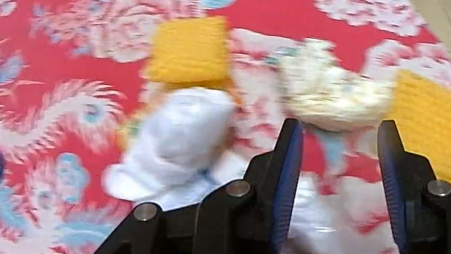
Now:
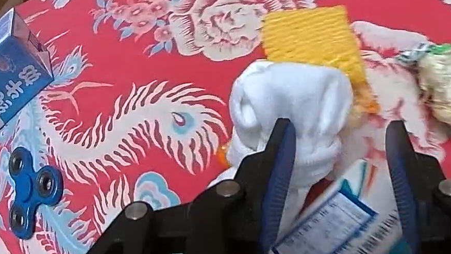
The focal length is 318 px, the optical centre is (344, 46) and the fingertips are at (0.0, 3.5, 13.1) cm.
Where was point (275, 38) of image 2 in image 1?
[160, 43]
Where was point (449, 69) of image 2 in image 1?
[296, 69]
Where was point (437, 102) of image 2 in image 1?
[285, 98]
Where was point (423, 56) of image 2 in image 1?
[283, 57]
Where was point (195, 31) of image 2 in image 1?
[108, 37]
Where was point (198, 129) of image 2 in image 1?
[105, 118]
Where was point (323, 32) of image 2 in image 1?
[198, 39]
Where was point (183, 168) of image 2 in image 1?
[92, 149]
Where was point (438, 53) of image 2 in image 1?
[292, 55]
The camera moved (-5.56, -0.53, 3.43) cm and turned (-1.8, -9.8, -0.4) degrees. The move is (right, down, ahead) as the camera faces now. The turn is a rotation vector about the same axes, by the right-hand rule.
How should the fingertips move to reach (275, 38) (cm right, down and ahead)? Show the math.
Same point in image 1: (160, 43)
Lens distortion: too large to triangulate
Depth by eye ~ 18.9 cm
Right of the camera = (x - centre x) * depth / focal length = (275 - 344) * 18.9 / 318 = -4.1 cm
Down from the camera = (y - centre y) * depth / focal length = (38 - 46) * 18.9 / 318 = -0.5 cm
Offset = (right, down, depth) - fingertips = (-4.1, -0.5, 18.9) - (0.0, 3.5, 13.1) = (-4.1, -4.0, 5.8) cm
Would closing now pinch that exact spot? no
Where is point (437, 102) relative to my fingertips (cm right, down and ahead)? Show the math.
Same point in image 1: (285, 98)
Lens distortion: small
With the camera's turn undone = (285, 98) rotated by (1.8, 9.8, 0.4) degrees = (340, 87)
Disparity in x = 340 - 437 = -97 px
Pixels from centre = 340 - 344 = -4 px
Depth = (focal length * move right - pixels from centre * move ahead) / disparity = (318 * (-5.56) - (-4) * 3.43) / (-97) = (-1768.08 - (-13.72)) / (-97) = -1754.36 / (-97) = 18.1 cm
Right of the camera ~ 5.5 cm
Down from the camera ~ 3.3 cm
Offset = (right, down, depth) - fingertips = (5.5, 3.3, 18.1) - (0.0, 3.5, 13.1) = (5.5, -0.2, 5.0) cm
Would closing now pinch that exact spot? no
